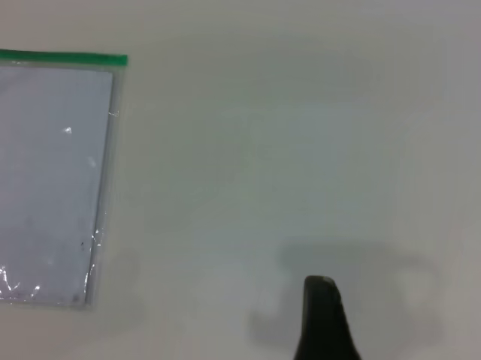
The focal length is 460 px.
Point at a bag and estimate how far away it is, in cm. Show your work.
Location: (52, 181)
Edge pixels: (53, 305), (64, 53)
Size in pixels = sqrt((64 - 53)^2 + (305 - 53)^2) = 252 px
Physical size: about 24.0 cm
Depth = focal length * physical size / size in pixels = 460 * 24.0 / 252 = 43.8 cm
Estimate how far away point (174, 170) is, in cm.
42.6
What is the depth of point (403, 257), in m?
0.404
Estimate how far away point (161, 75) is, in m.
0.444
